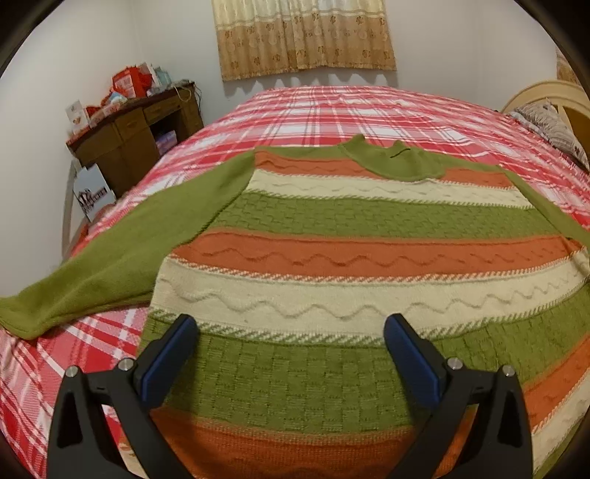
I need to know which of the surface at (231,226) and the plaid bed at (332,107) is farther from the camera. the plaid bed at (332,107)
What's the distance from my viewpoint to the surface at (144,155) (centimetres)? 119.9 centimetres
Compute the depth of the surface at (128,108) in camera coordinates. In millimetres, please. 953 millimetres
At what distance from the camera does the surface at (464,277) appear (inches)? 4.5 inches
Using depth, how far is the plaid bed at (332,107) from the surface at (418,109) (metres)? 0.266 metres
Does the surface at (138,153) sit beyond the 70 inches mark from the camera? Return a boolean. false
